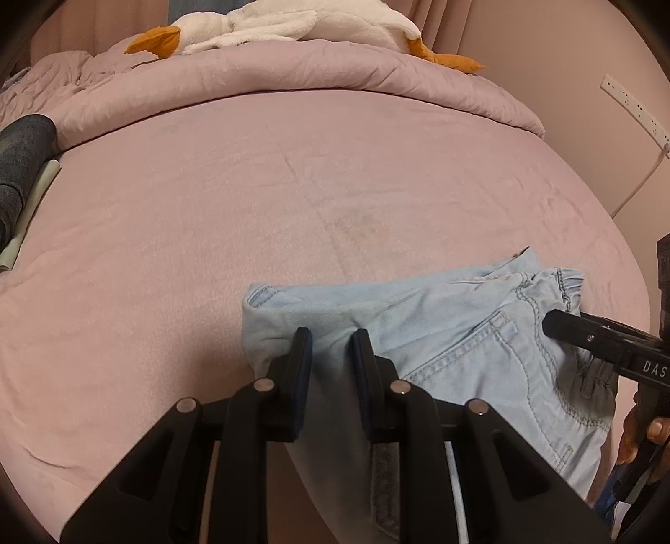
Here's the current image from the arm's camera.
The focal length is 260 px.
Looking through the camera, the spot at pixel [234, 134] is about 21.9 cm away.
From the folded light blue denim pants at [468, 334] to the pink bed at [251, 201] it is 16.6 cm.
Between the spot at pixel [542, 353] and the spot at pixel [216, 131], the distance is 34.8 cm.
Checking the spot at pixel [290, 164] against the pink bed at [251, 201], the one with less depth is the pink bed at [251, 201].
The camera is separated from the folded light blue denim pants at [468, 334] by 13.1 cm.
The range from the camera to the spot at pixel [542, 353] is 12.5 cm.
